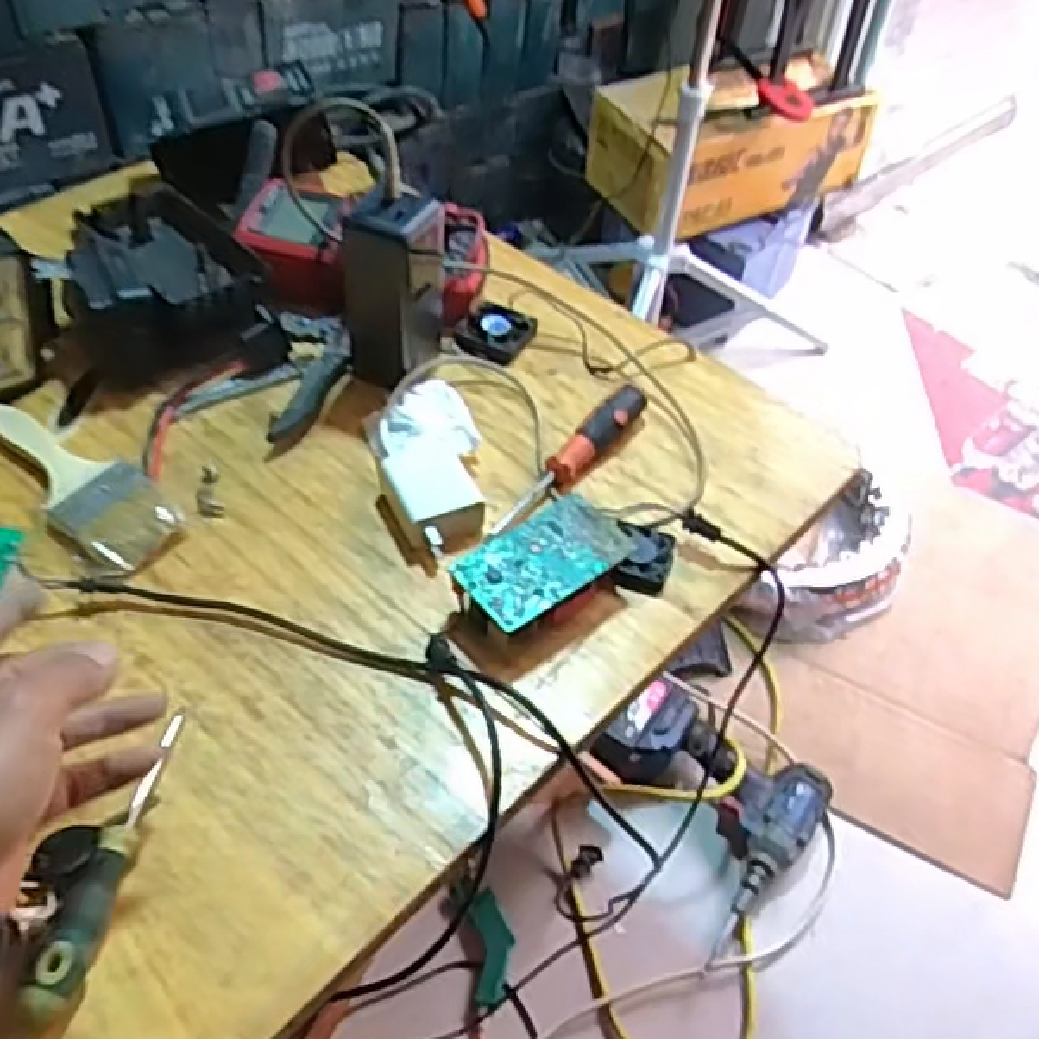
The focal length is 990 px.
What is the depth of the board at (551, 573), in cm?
58.4
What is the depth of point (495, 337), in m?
0.75
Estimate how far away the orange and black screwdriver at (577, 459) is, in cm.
66.1
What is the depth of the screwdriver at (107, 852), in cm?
46.5
